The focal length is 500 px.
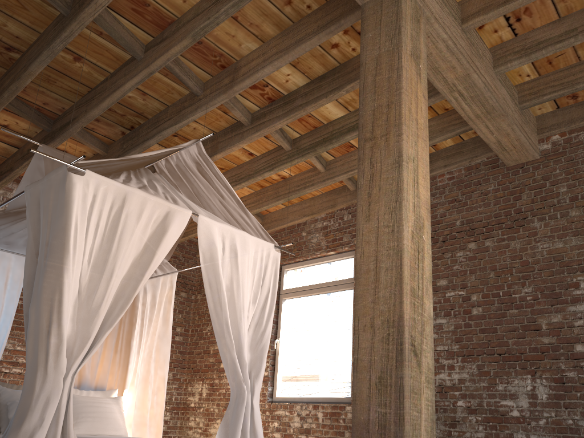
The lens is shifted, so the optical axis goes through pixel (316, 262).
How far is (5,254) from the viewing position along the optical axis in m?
4.64

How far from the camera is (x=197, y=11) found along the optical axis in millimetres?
3611

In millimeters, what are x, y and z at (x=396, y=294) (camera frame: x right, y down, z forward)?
(373, 150, 2351)

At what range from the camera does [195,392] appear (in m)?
7.20

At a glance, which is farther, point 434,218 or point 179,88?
point 434,218

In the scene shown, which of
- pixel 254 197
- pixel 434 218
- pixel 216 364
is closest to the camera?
pixel 434 218

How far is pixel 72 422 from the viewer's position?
2.73 meters

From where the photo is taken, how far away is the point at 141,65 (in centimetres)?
398

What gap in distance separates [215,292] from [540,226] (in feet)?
9.91

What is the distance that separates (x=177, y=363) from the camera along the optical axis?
24.2ft

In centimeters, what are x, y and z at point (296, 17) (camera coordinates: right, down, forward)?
(-16, -184, 377)

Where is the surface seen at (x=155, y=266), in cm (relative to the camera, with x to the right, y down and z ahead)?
(-106, 2, 331)

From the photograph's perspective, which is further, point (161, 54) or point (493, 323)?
point (493, 323)

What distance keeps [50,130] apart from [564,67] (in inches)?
188

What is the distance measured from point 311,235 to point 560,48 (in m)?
3.59

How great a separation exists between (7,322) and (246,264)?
2447 millimetres

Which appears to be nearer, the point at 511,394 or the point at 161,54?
the point at 161,54

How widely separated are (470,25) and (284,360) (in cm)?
434

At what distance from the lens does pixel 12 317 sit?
4641 mm

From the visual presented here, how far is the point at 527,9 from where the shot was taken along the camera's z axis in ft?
12.0

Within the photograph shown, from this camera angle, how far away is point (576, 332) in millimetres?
4222

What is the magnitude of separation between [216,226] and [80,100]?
6.96 feet

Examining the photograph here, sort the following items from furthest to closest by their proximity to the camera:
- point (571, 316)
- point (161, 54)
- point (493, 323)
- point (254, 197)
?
point (254, 197) > point (493, 323) > point (571, 316) > point (161, 54)
